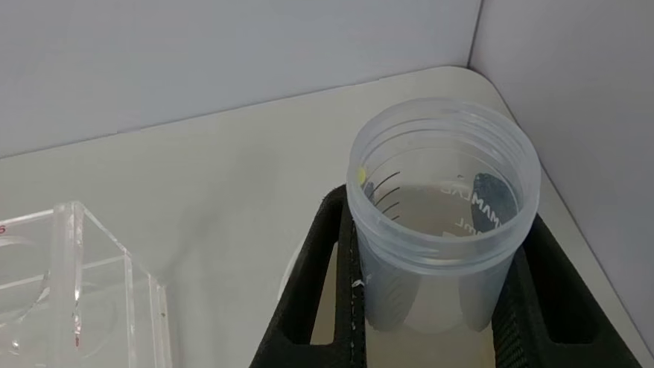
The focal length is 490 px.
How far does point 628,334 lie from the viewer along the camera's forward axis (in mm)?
194

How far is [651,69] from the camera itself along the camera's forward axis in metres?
0.158

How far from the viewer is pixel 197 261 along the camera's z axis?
0.233 metres

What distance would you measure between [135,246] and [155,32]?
0.101m

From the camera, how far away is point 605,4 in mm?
174

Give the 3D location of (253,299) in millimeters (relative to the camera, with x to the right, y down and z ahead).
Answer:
(-32, 52, 220)

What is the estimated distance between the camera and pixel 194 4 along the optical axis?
231 mm

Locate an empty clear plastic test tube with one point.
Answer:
[443,211]

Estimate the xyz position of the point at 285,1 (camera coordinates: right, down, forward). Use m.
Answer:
(-0.019, -0.087, 0.240)

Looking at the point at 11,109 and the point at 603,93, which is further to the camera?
the point at 11,109

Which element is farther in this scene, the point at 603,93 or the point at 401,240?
the point at 603,93

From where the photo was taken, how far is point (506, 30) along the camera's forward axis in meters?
0.250

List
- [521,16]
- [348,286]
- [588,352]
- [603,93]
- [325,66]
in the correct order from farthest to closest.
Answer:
[325,66] > [521,16] > [603,93] > [348,286] > [588,352]

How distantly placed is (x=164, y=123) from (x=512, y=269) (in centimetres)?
23.3

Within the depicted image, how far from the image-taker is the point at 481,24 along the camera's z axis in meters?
0.276

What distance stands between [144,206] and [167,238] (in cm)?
2.4

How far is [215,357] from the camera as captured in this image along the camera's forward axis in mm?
207

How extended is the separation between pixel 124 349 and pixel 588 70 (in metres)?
0.217
